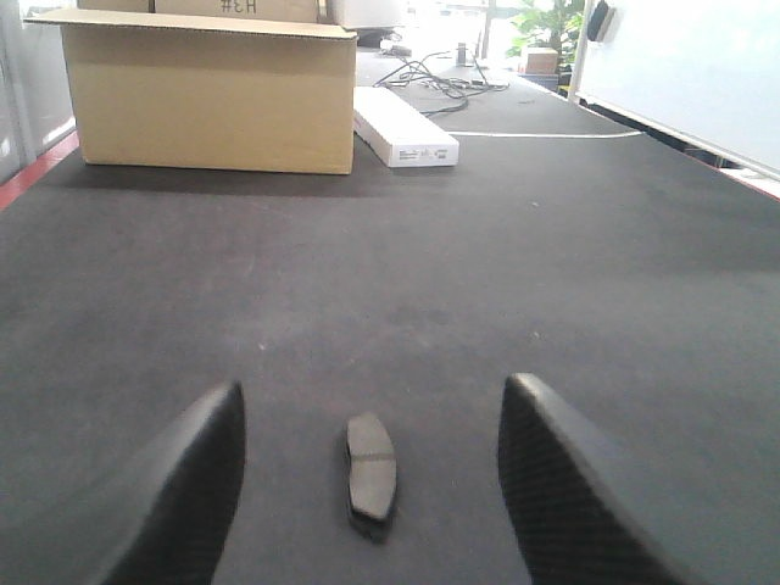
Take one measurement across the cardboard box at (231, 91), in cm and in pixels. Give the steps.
Actual size: about 44.4 cm
Endpoints: (71, 85), (351, 97)
Apparent size = sqrt((351 - 71)^2 + (97 - 85)^2) = 280 px
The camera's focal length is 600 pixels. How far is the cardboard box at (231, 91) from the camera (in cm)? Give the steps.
Distance = focal length * actual size / apparent size = 600 * 44.4 / 280 = 95.1 cm
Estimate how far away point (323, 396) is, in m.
0.508
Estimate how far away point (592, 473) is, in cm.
8.3
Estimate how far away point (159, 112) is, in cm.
99.2
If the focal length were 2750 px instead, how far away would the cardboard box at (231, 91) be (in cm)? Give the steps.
Distance = focal length * actual size / apparent size = 2750 * 44.4 / 280 = 436.1 cm
